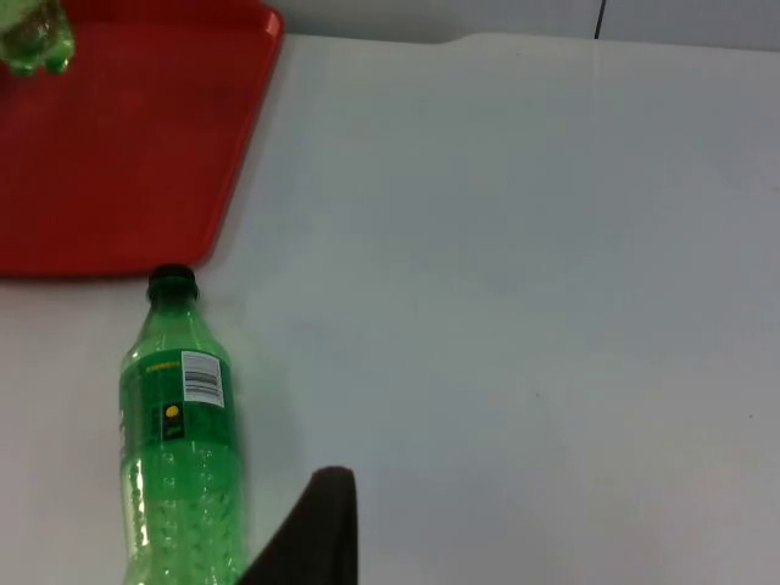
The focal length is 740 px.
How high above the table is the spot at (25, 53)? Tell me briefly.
The spot at (25, 53) is 6.3 centimetres above the table.

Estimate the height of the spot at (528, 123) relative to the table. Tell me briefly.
Measured up from the table, the spot at (528, 123) is at 0.0 centimetres.

